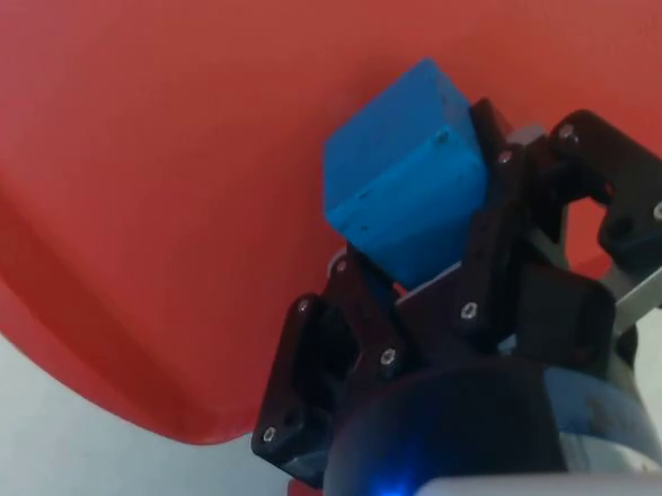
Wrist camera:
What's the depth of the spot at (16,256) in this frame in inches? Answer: 12.6 in
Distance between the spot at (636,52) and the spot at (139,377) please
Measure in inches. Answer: 11.0 in
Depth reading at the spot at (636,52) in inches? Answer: 11.0 in
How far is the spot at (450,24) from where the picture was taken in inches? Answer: 10.8 in
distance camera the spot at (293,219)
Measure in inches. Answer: 12.7 in
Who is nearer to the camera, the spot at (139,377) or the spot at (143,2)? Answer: the spot at (143,2)
